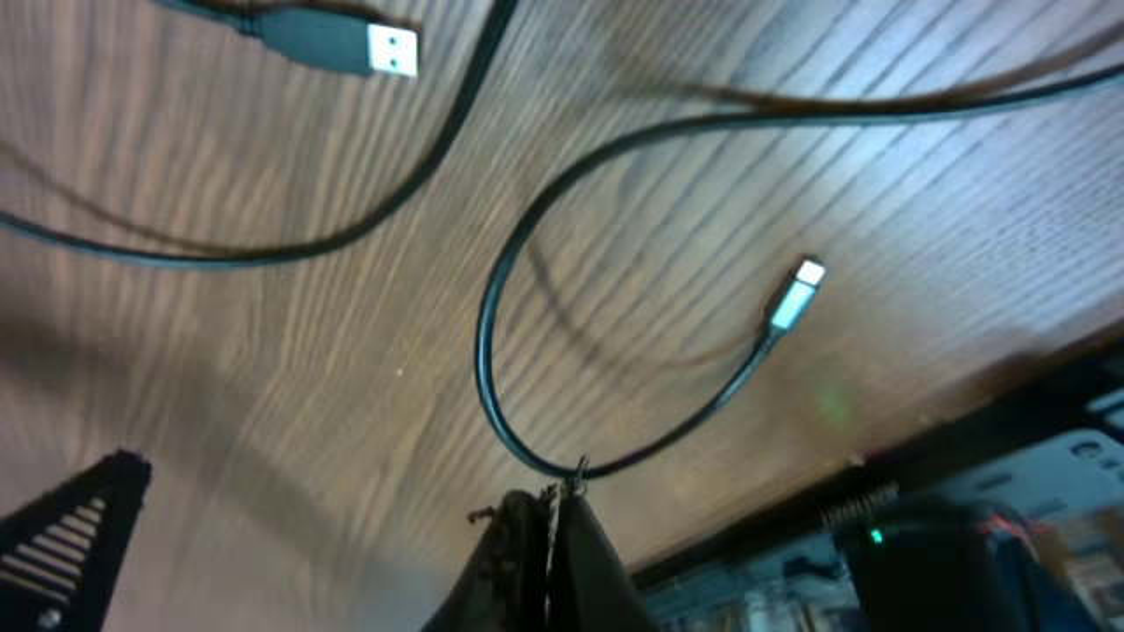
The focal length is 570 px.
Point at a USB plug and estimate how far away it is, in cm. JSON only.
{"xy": [378, 48], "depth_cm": 15.2}
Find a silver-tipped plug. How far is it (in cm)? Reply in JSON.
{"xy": [799, 290], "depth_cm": 20.8}
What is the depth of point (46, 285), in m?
0.236
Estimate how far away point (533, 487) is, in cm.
33.9
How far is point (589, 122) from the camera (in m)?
0.170
